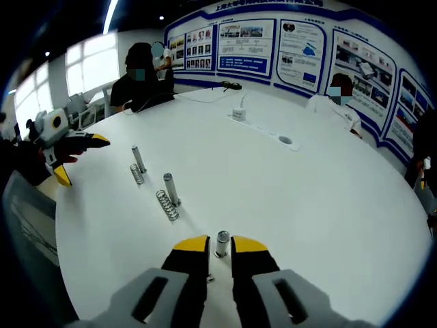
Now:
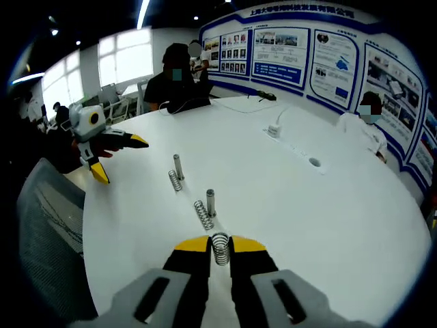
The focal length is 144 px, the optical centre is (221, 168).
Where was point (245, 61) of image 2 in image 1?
[210, 56]
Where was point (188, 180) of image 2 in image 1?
[150, 171]
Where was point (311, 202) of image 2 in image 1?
[286, 179]
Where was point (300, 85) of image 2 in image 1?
[267, 74]
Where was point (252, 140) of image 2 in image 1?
[216, 126]
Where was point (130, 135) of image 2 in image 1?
[92, 135]
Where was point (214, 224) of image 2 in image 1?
[179, 213]
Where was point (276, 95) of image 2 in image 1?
[241, 84]
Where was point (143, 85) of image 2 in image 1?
[109, 90]
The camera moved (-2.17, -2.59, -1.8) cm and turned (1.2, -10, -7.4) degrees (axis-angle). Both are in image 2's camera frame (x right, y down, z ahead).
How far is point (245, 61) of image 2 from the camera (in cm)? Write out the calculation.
Match in image 1: (210, 56)
Lens distortion: too large to triangulate
Depth ≈ 233.0 cm
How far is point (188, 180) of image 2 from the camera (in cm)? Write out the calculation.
Match in image 1: (150, 171)
Lens distortion: too large to triangulate
Depth ≈ 29.1 cm
